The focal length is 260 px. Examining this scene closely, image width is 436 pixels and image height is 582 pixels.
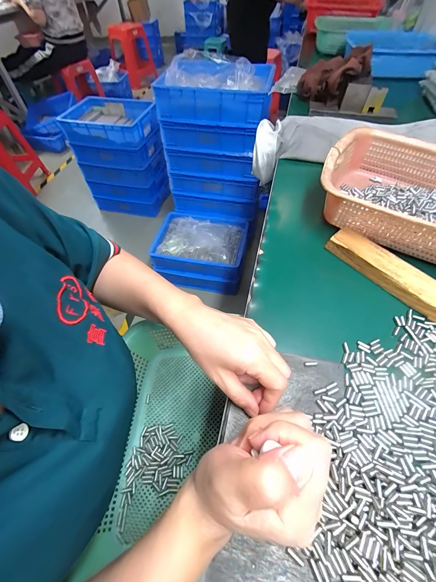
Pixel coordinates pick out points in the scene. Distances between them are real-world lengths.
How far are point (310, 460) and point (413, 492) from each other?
0.165 m

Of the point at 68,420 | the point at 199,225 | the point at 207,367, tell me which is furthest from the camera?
the point at 199,225

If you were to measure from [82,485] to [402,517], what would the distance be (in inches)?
9.81

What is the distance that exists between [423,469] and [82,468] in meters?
0.284

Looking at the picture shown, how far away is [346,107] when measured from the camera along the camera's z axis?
65.8 centimetres

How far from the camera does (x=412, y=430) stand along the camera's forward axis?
0.250m

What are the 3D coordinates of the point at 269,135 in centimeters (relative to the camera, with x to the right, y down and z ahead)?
(10.7, -32.3, 54.3)

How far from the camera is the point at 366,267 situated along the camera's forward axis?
1.171 feet

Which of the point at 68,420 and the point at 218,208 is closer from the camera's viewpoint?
the point at 68,420

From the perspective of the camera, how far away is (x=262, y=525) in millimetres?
134

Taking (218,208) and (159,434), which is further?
(218,208)

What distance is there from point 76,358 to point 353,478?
256 mm

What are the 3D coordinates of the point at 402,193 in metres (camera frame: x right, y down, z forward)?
(0.296, -0.157, 0.419)

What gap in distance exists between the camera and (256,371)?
0.752 feet

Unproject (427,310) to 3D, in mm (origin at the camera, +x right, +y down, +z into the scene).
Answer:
(256, 23, 319)

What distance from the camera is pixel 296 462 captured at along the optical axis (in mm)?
131

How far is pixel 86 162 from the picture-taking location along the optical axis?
135.5 cm

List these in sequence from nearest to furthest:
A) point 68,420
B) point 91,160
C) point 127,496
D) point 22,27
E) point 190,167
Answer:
point 68,420 → point 127,496 → point 190,167 → point 91,160 → point 22,27

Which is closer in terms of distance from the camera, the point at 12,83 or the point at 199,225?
the point at 199,225

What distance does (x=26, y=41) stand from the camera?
72.02 inches

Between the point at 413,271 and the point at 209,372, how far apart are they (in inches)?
11.70

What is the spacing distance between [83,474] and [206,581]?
12.1cm

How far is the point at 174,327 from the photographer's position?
25.6cm
